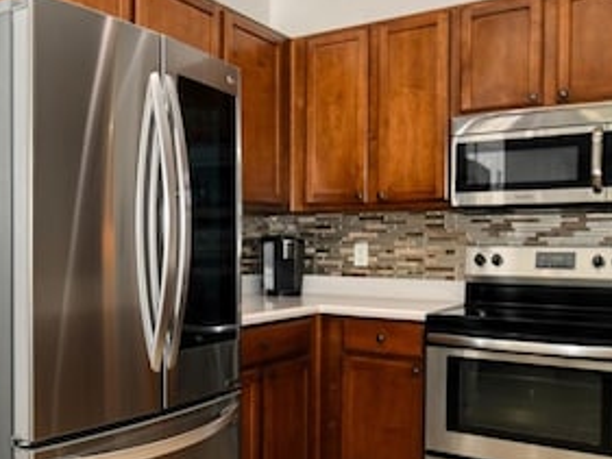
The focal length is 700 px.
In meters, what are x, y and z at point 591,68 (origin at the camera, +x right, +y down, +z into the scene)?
(1.15, -0.65, 3.04)

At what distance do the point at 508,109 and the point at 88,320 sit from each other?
7.05ft

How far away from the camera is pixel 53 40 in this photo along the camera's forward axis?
170 cm

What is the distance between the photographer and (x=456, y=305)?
3364 millimetres

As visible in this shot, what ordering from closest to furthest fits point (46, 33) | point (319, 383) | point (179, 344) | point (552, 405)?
1. point (46, 33)
2. point (179, 344)
3. point (552, 405)
4. point (319, 383)

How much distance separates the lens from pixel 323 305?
3270mm

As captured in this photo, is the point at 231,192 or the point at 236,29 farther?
the point at 236,29

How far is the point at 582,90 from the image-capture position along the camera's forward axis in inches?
120

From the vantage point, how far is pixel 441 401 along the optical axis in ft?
9.63

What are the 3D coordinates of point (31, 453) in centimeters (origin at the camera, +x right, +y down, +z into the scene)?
(-66, 54, 161)

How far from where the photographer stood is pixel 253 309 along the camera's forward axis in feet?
10.1

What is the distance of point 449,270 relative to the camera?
11.8ft

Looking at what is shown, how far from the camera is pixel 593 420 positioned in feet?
8.75

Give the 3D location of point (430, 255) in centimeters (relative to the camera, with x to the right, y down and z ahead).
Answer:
(62, 14, 364)

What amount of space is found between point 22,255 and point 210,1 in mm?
1860

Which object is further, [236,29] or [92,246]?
[236,29]

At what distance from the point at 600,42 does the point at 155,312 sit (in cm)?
218

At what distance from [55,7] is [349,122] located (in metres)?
2.03

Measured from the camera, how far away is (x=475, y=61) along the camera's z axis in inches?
129

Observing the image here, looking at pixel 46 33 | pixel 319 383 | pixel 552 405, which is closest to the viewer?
pixel 46 33

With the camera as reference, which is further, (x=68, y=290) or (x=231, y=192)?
(x=231, y=192)

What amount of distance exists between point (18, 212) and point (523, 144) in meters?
2.19

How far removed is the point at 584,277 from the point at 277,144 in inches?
61.4
